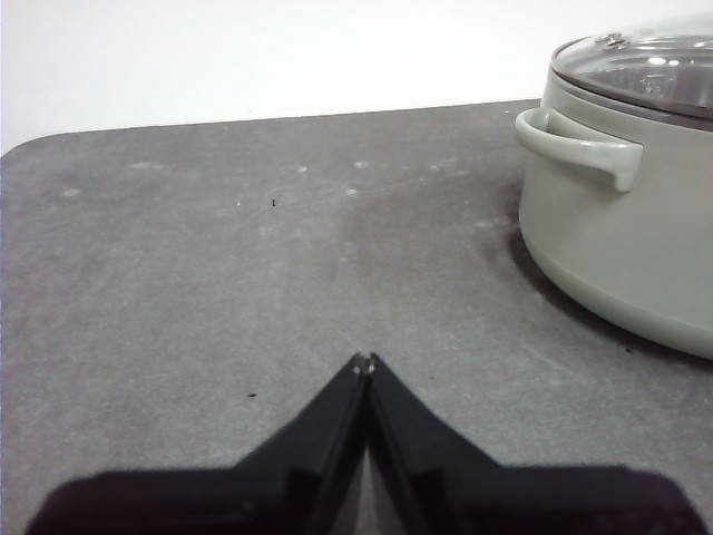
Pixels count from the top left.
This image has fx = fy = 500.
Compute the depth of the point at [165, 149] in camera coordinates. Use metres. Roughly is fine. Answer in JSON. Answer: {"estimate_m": 0.62}
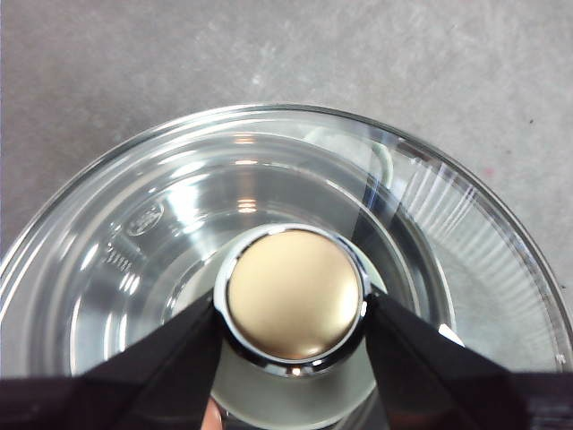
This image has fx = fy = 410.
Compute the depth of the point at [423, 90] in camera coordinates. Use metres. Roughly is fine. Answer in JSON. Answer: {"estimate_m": 0.46}
